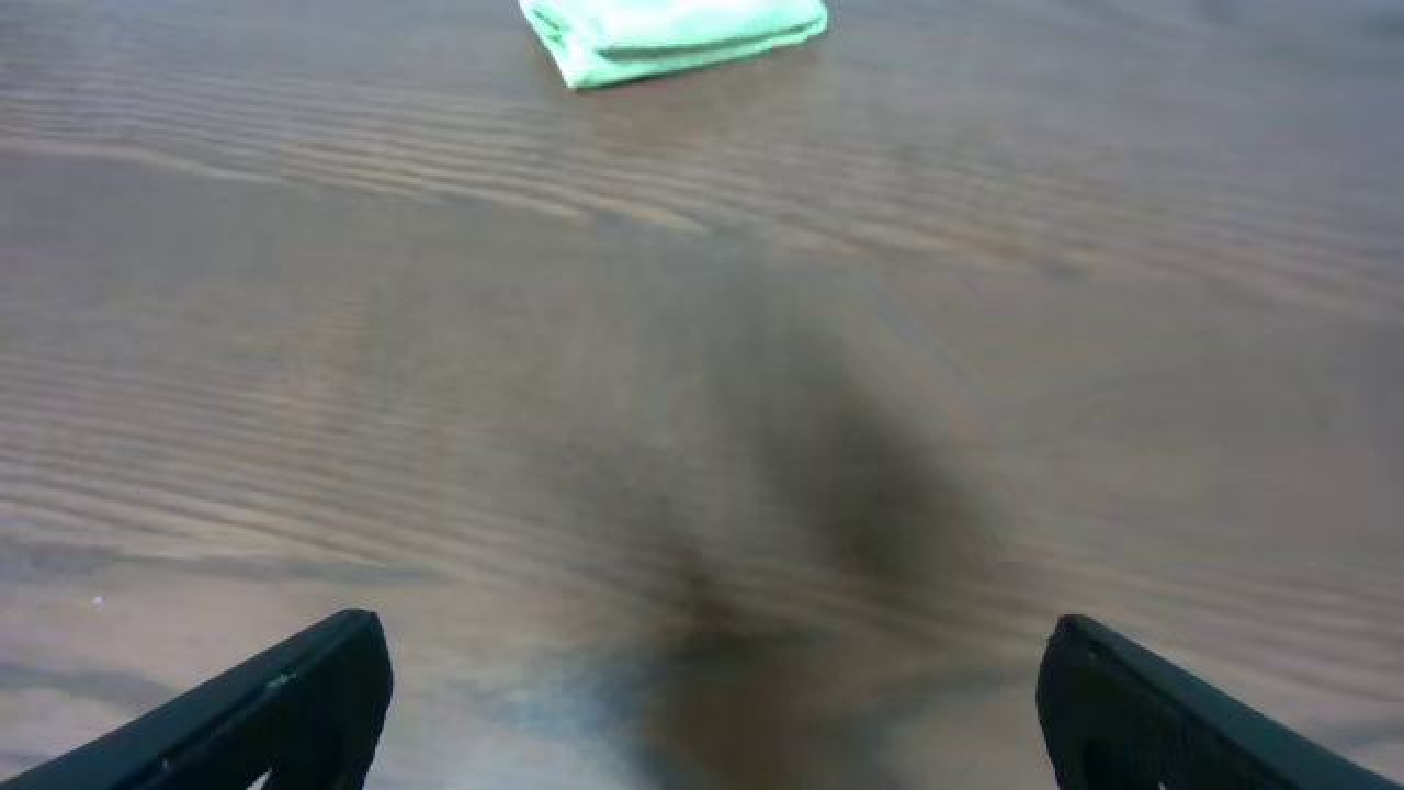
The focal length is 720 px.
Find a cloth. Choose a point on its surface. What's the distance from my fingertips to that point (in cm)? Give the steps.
Where the fingertips would meet: at (702, 647), depth ≈ 9.5 cm
Cloth: at (617, 40), depth ≈ 37.4 cm
Forward = object depth - fingertip depth = 37.4 - 9.5 = 27.9 cm
Right of the fingertips ≈ -4.8 cm
Down from the fingertips ≈ -22.1 cm
Straight-line distance = sqrt(forward^2 + right^2 + down^2) = sqrt(27.9^2 + (-4.8)^2 + (-22.1)^2) = 35.9 cm
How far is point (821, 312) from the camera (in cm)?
32.4
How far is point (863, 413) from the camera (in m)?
0.298
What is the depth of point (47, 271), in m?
0.326
